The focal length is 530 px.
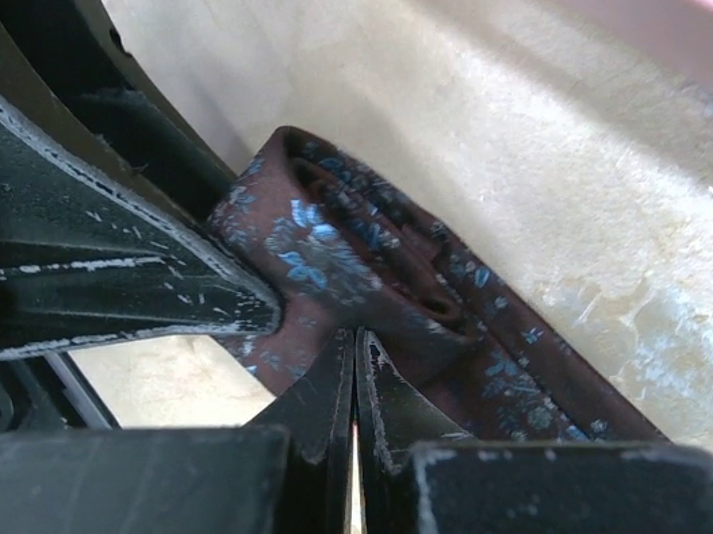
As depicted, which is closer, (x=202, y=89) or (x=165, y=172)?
(x=165, y=172)

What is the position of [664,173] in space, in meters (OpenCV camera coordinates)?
(0.084, -0.026, 0.144)

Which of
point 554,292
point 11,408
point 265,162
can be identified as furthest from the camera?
point 11,408

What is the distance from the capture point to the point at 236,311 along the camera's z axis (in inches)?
5.75

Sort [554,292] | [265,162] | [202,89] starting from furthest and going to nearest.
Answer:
[202,89] > [554,292] > [265,162]

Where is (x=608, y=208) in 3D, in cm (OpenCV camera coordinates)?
(7.2, -1.7, 15.2)

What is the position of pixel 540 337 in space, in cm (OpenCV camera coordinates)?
(5.5, 2.1, 15.7)

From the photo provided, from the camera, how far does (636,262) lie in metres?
0.149

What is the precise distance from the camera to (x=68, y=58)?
0.139 meters

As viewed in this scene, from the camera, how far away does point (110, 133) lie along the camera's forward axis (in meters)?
0.150

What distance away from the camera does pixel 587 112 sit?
0.152m

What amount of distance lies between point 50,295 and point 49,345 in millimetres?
13

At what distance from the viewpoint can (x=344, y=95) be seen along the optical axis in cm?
18.8

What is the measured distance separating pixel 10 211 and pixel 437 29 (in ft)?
0.435

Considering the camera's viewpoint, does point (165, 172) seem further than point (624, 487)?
Yes

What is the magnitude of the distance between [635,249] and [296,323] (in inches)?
3.84

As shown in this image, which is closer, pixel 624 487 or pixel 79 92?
pixel 624 487

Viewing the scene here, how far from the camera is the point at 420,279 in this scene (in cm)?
15.6

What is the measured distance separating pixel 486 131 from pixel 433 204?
0.028 meters

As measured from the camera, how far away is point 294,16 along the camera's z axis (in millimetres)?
195

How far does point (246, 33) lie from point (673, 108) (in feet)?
0.490

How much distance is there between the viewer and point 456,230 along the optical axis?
0.567 ft

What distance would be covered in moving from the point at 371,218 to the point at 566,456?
0.432ft
